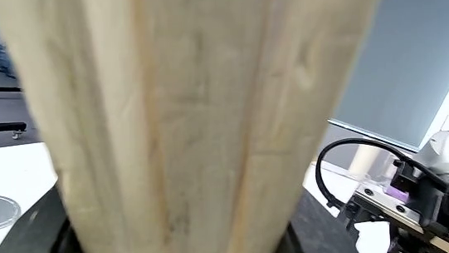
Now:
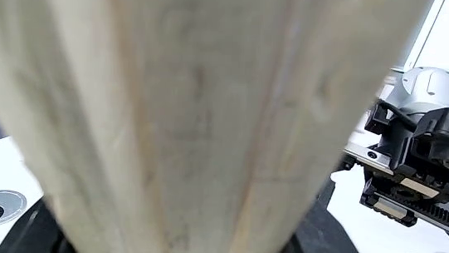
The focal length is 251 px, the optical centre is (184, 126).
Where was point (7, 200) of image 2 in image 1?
[1, 206]
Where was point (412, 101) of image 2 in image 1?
[441, 161]
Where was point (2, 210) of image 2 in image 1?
out of view
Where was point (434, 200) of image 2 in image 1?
out of view
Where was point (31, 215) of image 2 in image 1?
on the gripper
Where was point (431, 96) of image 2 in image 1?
out of view
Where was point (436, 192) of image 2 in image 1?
out of view
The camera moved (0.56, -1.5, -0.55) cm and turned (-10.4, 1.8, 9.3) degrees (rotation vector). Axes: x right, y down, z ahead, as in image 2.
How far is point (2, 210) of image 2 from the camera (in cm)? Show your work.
Same point in image 1: out of view, so can't triangulate
Depth ~ 27.9 cm
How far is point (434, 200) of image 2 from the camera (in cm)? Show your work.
Same point in image 1: out of view, so can't triangulate
Depth ~ 15.1 cm
